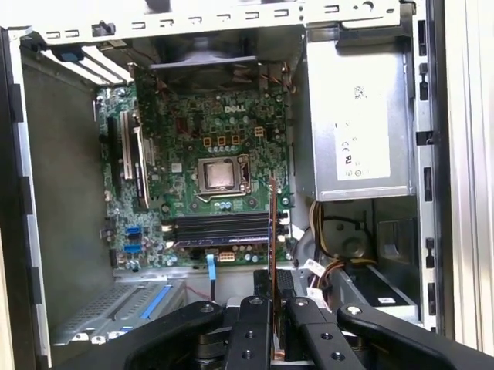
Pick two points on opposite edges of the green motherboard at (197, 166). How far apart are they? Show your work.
Actual size ≈ 24.3 cm
Endpoints: (102, 170), (287, 163)
Size in the image = √((287 − 102)² + (170 − 163)²) = 185 px
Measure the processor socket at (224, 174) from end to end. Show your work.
Actual size ≈ 6.7 cm
Endpoints: (197, 176), (249, 173)
Size in the image = √((249 − 197)² + (176 − 173)²) = 52 px
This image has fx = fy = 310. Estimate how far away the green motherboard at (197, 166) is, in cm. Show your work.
Distance from the camera = focal length × actual size / size in the image = 310 × 24.3 / 185 = 40.7 cm
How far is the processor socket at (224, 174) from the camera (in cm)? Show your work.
Distance from the camera = focal length × actual size / size in the image = 310 × 6.7 / 52 = 39.9 cm
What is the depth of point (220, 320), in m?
0.111
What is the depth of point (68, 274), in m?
0.321
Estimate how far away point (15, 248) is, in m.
0.249
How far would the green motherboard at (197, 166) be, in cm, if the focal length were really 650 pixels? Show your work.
Distance from the camera = focal length × actual size / size in the image = 650 × 24.3 / 185 = 85.4 cm
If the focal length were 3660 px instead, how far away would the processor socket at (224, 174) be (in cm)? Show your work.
Distance from the camera = focal length × actual size / size in the image = 3660 × 6.7 / 52 = 471.6 cm
